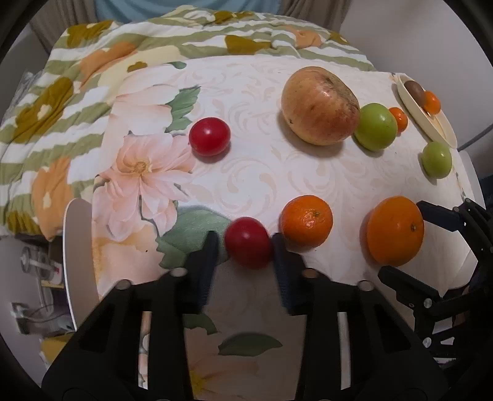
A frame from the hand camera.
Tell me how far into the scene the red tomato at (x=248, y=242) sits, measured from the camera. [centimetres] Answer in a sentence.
Along the camera's viewing axis, the red tomato at (x=248, y=242) is 10.5 centimetres out.
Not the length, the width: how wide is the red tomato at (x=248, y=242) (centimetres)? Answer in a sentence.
Width-wise, the red tomato at (x=248, y=242) comes in at 2.7 centimetres.
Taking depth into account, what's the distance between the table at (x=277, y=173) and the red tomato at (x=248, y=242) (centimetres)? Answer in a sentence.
The actual distance between the table at (x=277, y=173) and the red tomato at (x=248, y=242) is close to 6.8 centimetres.
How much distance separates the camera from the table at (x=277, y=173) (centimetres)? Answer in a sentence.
The table at (x=277, y=173) lies at roughly 15.3 centimetres from the camera.
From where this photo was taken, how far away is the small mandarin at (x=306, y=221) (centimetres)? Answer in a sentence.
The distance from the camera to the small mandarin at (x=306, y=221) is 11.0 centimetres.
